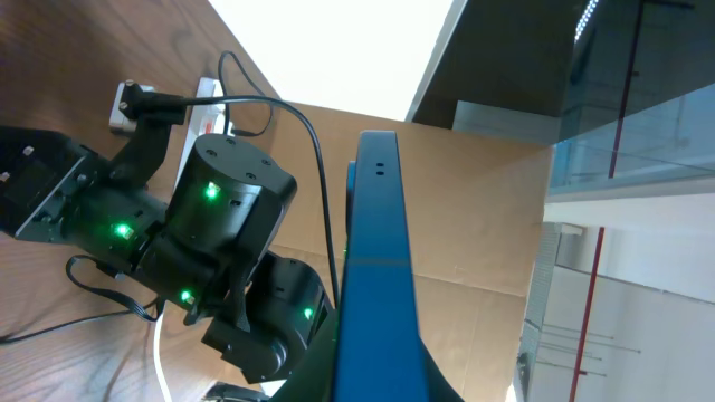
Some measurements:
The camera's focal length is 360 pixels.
* **distance from camera to the spot at (50, 218):** 228 mm
* **depth to the spot at (686, 341):** 2918 mm
* **nearer of the spot at (612, 210) and the spot at (76, 381):** the spot at (76, 381)
* **measured depth of the spot at (314, 169):** 1042 mm
